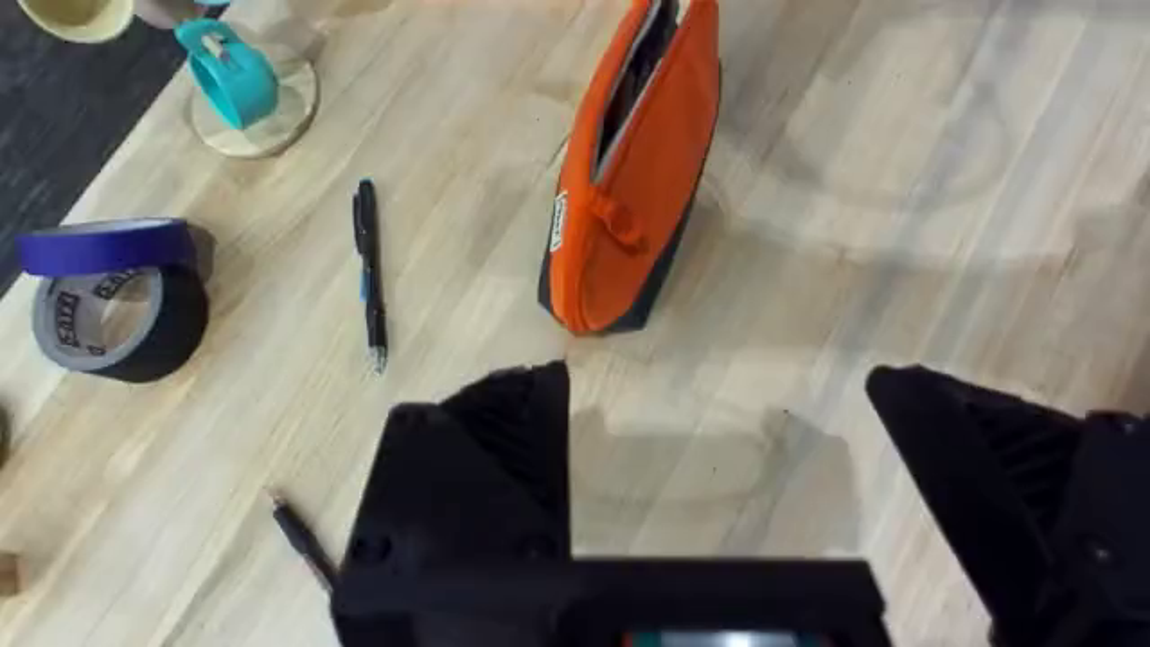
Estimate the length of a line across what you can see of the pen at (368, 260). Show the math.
True span ≈ 14.2 cm
Endpoints: (362, 180), (378, 372)
Apparent span = √((378 − 362)² + (372 − 180)²) = 193 px
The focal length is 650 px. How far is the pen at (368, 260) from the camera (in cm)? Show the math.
Depth = focal length × true span / apparent span = 650 × 14.2 / 193 = 47.8 cm
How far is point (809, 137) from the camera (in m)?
0.461
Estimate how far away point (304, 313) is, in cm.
46.9
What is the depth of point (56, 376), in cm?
47.8
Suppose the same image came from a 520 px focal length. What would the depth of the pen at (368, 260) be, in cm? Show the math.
Depth = focal length × true span / apparent span = 520 × 14.2 / 193 = 38.3 cm
